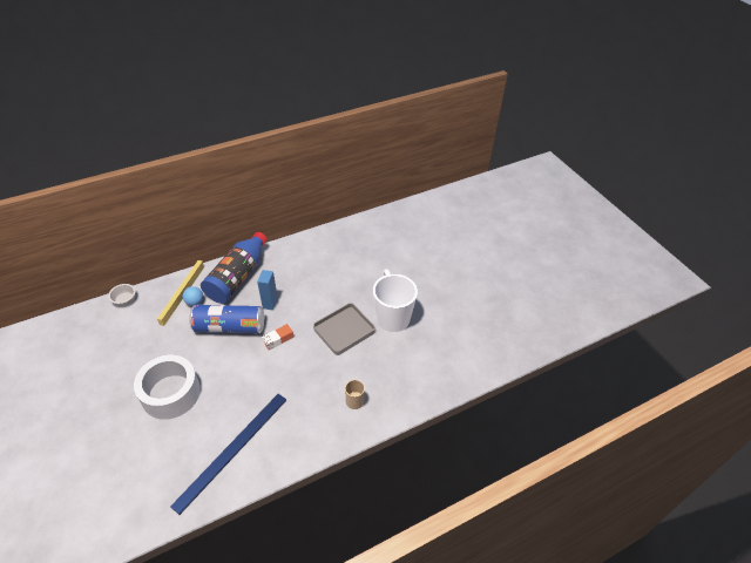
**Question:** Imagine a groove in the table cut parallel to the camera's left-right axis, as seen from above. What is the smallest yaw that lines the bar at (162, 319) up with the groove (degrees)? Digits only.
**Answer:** 73

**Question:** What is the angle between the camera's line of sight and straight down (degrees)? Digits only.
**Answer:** 42

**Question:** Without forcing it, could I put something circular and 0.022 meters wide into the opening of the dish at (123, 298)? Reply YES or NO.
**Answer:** YES

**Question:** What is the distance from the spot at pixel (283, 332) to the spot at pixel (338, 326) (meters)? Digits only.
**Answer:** 0.110

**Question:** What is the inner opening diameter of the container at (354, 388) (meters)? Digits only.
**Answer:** 0.032

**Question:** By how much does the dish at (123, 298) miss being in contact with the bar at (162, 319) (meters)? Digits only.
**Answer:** 0.075

